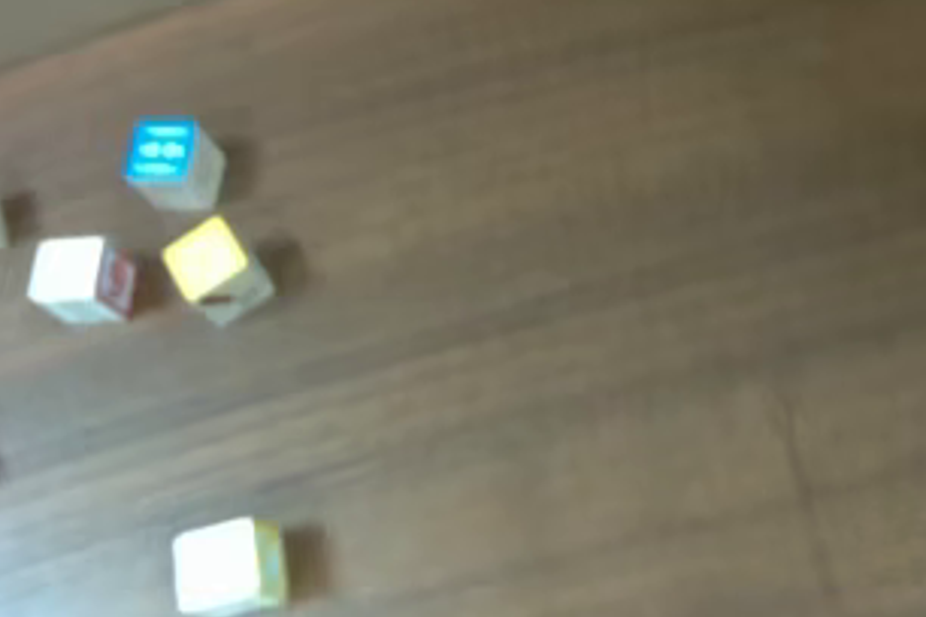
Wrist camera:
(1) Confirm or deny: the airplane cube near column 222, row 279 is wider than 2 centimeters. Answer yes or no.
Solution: Yes.
